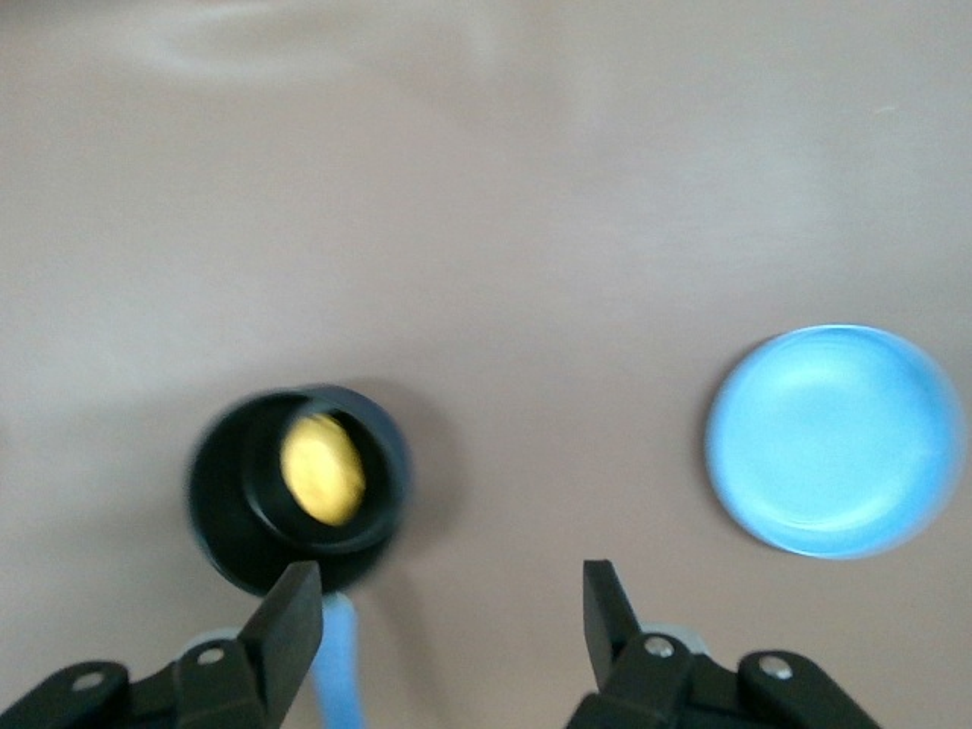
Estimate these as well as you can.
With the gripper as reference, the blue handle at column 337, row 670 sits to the left.
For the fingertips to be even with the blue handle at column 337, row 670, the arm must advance 0.340 m.
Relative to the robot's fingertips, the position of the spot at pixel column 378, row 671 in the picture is lower.
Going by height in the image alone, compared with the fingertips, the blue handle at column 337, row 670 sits lower.
